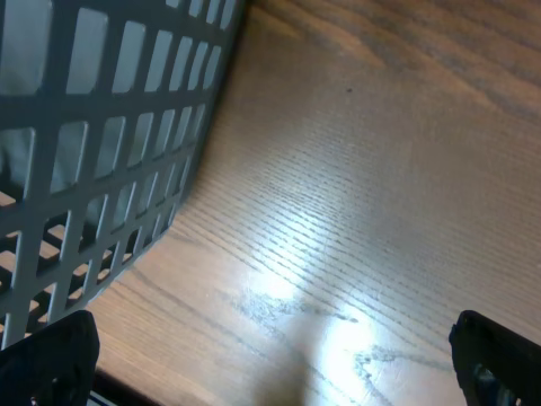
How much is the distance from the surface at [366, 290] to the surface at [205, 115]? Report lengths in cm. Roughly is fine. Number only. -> 18
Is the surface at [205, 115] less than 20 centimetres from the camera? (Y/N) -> N
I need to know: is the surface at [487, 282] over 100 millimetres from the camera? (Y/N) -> Y
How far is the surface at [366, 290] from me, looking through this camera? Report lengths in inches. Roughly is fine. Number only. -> 11
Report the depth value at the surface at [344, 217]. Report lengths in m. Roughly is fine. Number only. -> 0.28
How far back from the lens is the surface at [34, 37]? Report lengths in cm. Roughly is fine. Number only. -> 28
